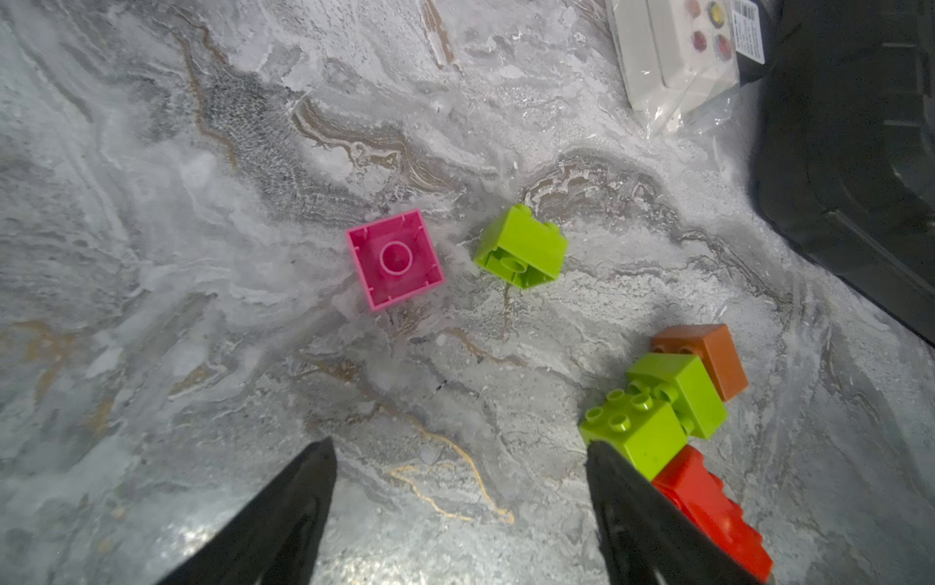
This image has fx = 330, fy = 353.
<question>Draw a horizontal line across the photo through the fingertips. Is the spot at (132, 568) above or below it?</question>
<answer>The spot at (132, 568) appears below the fingertips in the photo.</answer>
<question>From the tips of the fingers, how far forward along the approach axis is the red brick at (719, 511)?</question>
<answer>Approximately 1.1 in.</answer>
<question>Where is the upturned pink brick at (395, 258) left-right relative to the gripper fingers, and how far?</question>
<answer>1.1 in to the left, roughly.</answer>
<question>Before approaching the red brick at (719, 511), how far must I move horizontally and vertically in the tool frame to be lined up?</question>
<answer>It's 4.7 in to the right and 2.8 in down.</answer>
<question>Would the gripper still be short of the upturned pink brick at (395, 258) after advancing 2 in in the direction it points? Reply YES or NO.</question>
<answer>YES.</answer>
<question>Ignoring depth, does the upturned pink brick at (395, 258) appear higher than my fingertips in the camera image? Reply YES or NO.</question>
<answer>YES.</answer>
